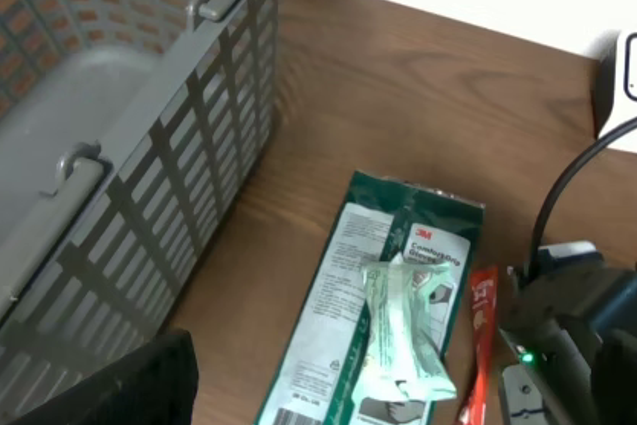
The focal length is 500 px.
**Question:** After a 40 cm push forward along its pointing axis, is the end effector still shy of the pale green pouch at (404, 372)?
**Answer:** No

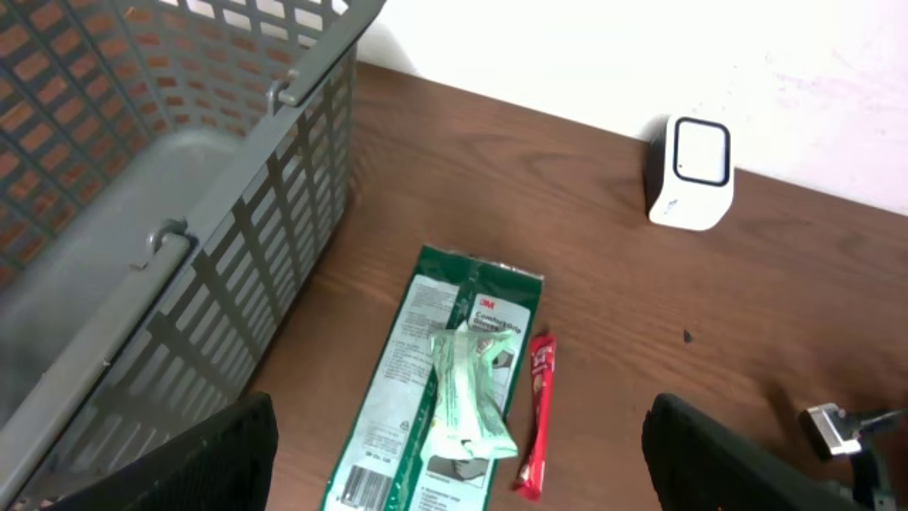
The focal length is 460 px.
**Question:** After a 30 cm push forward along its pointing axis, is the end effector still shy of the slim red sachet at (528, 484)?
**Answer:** No

